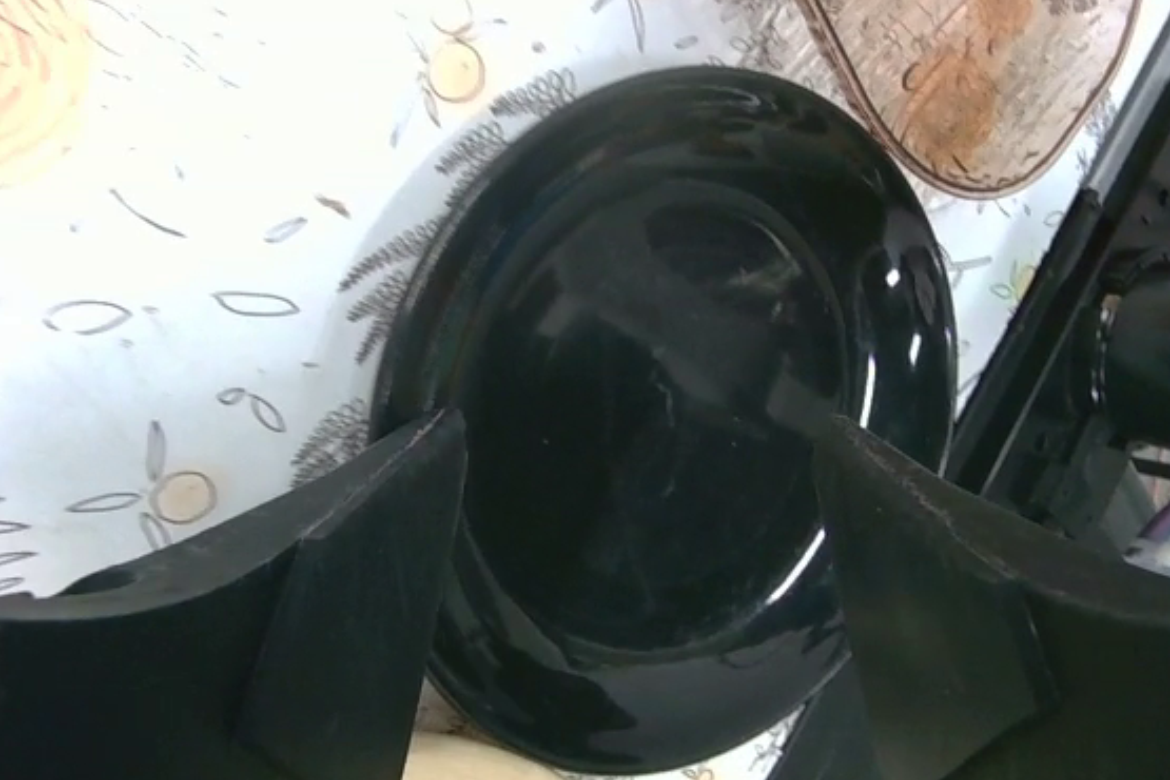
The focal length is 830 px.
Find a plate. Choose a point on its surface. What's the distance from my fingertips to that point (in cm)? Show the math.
Where the fingertips would meet: pixel (637, 432), depth ≈ 14.9 cm
Plate: pixel (688, 273), depth ≈ 17.8 cm
Ahead = object depth − fingertip depth = 17.8 − 14.9 = 2.9 cm
Right of the fingertips ≈ 1.1 cm
Down from the fingertips ≈ -3.1 cm
Straight-line distance = √(ahead² + right² + down²) = √(2.9² + 1.1² + (-3.1)²) = 4.4 cm
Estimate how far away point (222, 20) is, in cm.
13.3
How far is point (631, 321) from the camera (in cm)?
17.3
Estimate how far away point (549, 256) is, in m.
0.159
